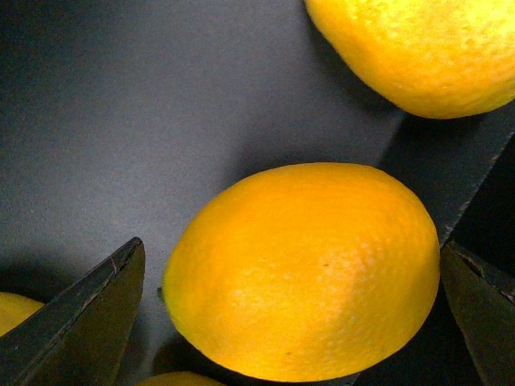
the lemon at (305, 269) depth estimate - 8.7 centimetres
